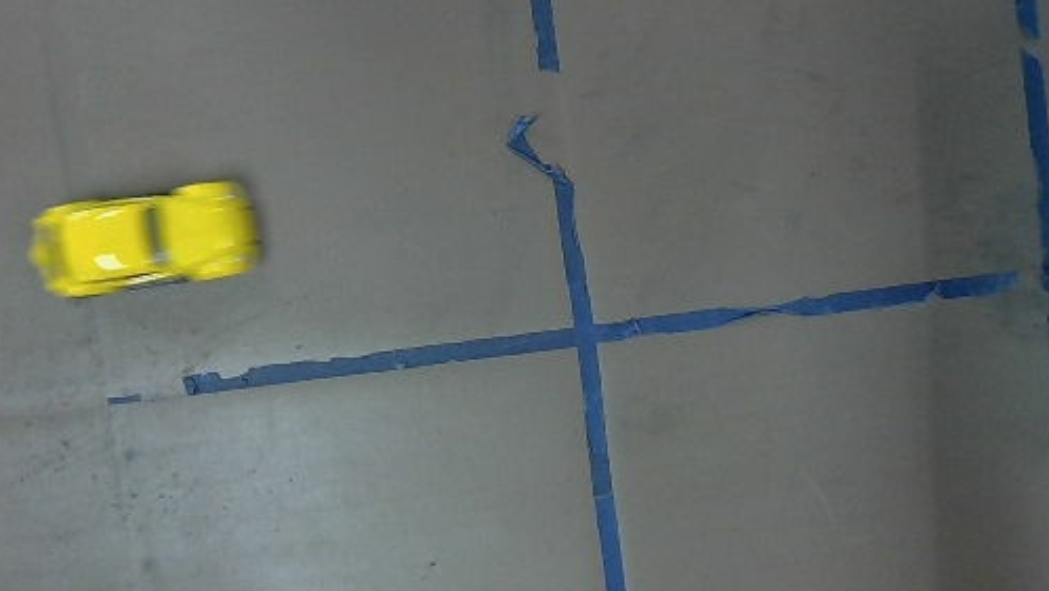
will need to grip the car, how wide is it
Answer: The real-world width of the car is close to 4.3cm.
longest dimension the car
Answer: The actual length of the car is close to 12.1cm.
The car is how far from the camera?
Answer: Measured from the camera, the car is 49.1cm away.
